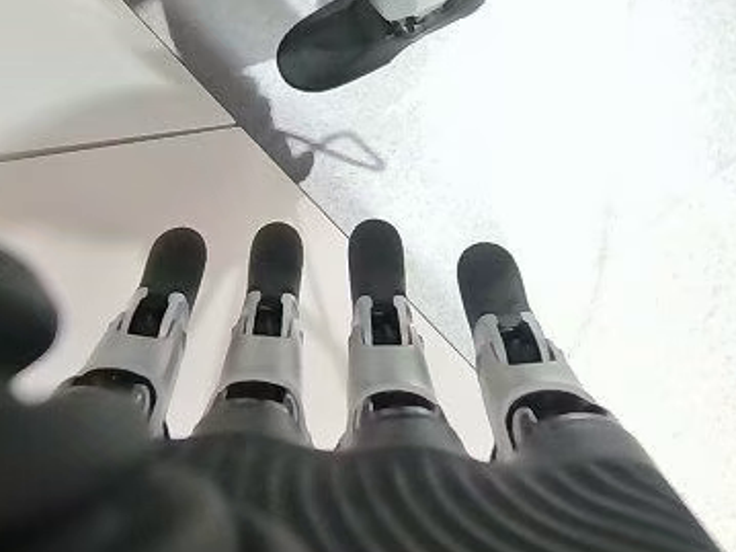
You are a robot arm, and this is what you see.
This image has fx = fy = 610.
Q: Estimate the distance from the camera to the point at <708, 292>. Answer in cm.
A: approximately 54.8 cm
Q: What's the camera's distance to the point at <513, 372> in cm?
A: approximately 10.2 cm
Q: From this vantage point, how far off is the point at <722, 436> in cm?
A: approximately 57.2 cm
Q: Checking: how far is the point at <657, 156> from my camera right now in cm?
A: approximately 52.6 cm
Q: If you measured straight from the point at <657, 156> to the point at <708, 292> with a ruler, what would you get in cm?
A: approximately 12.0 cm
Q: I want to know how far the point at <398, 117> is from the camera. Answer in cm.
A: approximately 52.2 cm
Q: Based on this photo, what's the distance between the point at <398, 117> and the point at <579, 220> in cm?
A: approximately 17.2 cm
Q: More than 130 cm between the camera and the point at <716, 341>? Reply YES or NO.
A: NO
